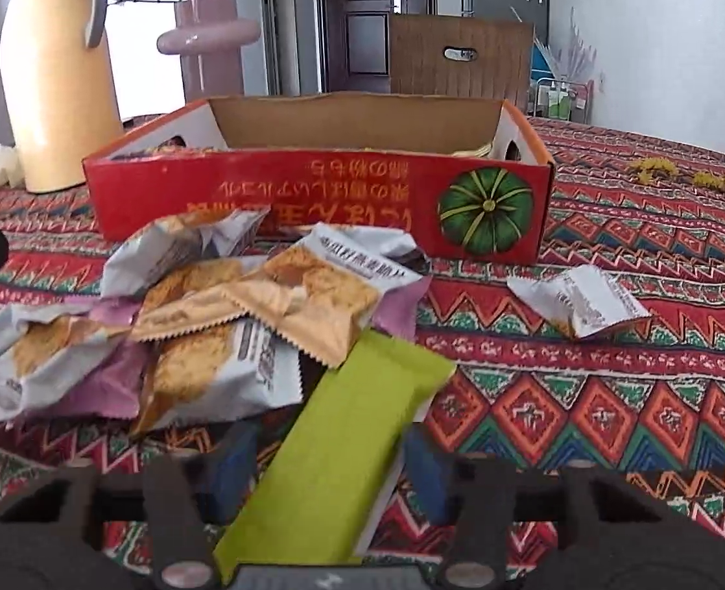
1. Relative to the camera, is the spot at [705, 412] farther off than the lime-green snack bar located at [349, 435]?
Yes.
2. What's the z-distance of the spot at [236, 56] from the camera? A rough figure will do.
Approx. 61 centimetres.
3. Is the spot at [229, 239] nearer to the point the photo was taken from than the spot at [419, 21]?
Yes.
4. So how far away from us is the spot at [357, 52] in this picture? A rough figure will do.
Approx. 450 centimetres.
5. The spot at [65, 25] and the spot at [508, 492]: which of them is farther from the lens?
The spot at [65, 25].
